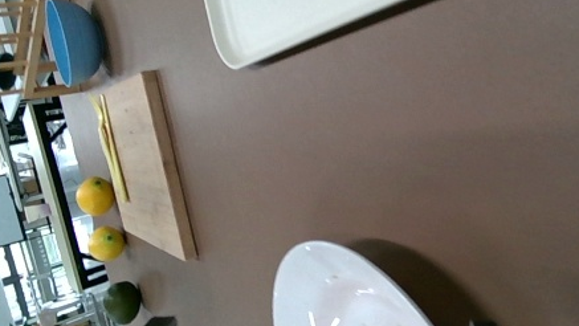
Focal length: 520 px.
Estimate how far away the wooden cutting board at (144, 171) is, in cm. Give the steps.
Physical span ≈ 23.5 cm
Edge pixels: (125, 82), (162, 250)
Span in pixels = sqrt((162 - 125)^2 + (250 - 82)^2) = 172 px
Distance = focal length * physical span / span in pixels = 520 * 23.5 / 172 = 71.0 cm
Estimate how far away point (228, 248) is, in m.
0.550
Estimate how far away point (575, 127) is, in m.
0.206
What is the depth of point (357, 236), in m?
0.347
